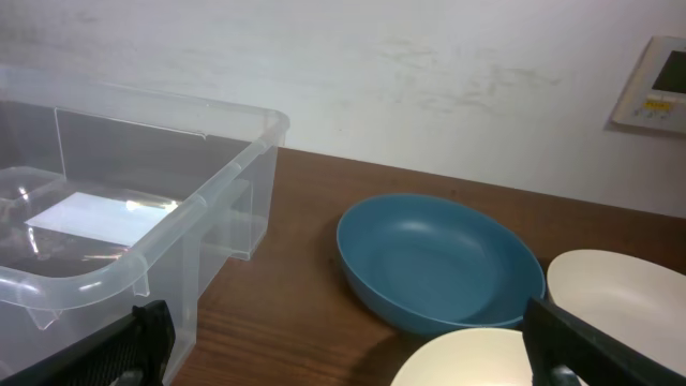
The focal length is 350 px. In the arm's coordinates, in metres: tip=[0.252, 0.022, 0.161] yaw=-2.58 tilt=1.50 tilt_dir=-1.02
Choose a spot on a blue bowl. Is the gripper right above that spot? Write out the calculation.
Blue bowl: pixel (444, 272)
Where the gripper would land: below the image
Offset right in the image: about 0.133 m
Offset up in the image: about 0.223 m
Image right, in the arm's axes = (cos(yaw), sin(yaw)) = (cos(-2.58), sin(-2.58)) = (-0.846, -0.533)
Image up, in the arm's axes = (-sin(yaw), cos(yaw)) = (0.533, -0.846)
Move = offset right * image right + offset up * image up = 0.133 * (-0.846, -0.533) + 0.223 * (0.533, -0.846) = (0.006, -0.260) m
Goal = tip + move = (0.252, 0.022) + (0.006, -0.260) = (0.258, -0.238) m
Distance to move = sqrt(0.006^2 + (-0.260)^2) = 0.260 m
Lined up (within 0.02 m)? 0.260 >= 0.02, so no
